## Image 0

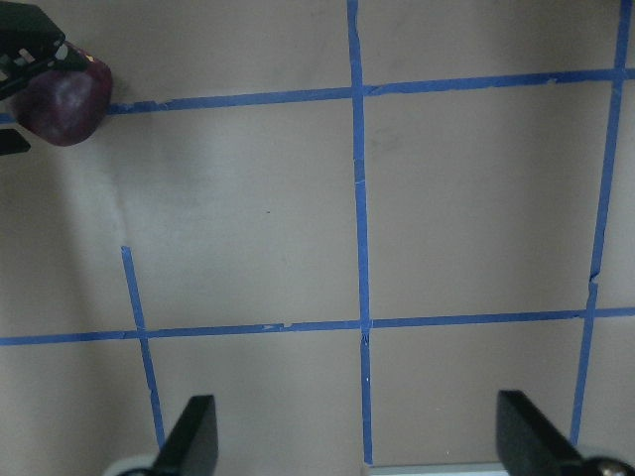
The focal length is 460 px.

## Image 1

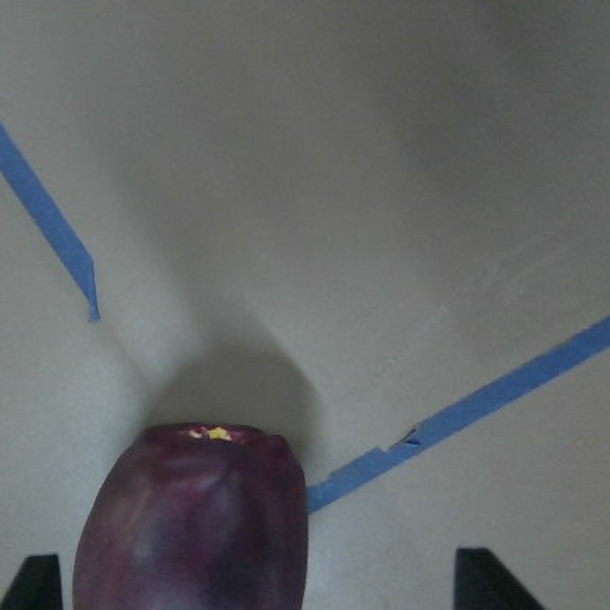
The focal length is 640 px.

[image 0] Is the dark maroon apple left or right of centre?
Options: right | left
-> left
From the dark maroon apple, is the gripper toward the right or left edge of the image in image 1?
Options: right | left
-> right
